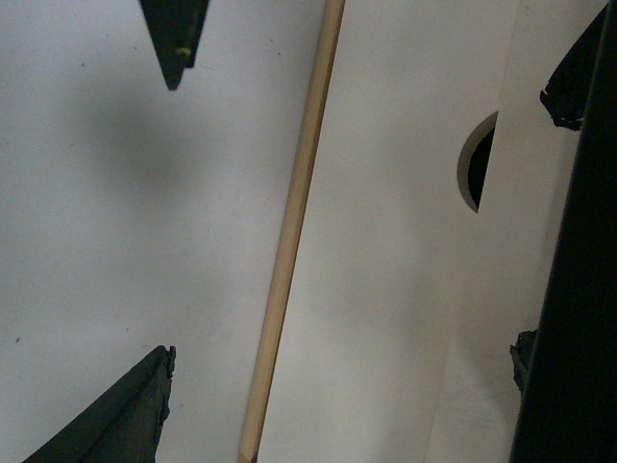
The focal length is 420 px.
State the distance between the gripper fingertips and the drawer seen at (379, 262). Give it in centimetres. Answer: 8.1 cm
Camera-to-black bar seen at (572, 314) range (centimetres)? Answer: 6.2 cm
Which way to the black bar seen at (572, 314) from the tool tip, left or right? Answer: Right
